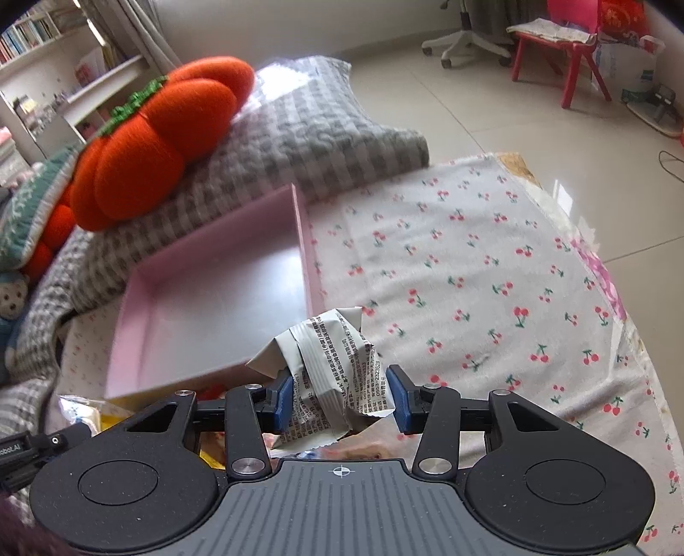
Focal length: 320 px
Q: Along the viewing direction, how far away is pixel (279, 26), in cm? Number only.
A: 143.2
Q: how far is it pixel (437, 104) to pixel (333, 45)
Report lengths in cm. Number only.
A: 110.2
Q: In the actual world, pixel (279, 26) is how far from pixel (289, 243), in cm? Number only.
A: 197.2
Q: depth from camera for pixel (333, 45)
Report lengths in cm. Number only.
A: 160.3
Q: Is pixel (209, 359) less than 10 centimetres out from the lens? Return a boolean.
A: False
